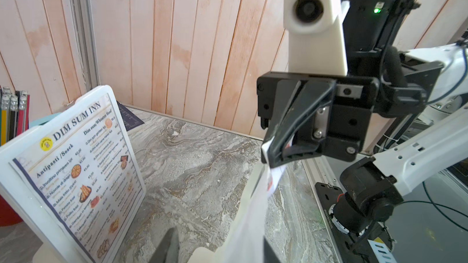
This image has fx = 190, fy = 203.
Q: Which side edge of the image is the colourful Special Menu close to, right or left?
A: left
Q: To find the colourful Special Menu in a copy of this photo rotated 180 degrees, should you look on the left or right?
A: right
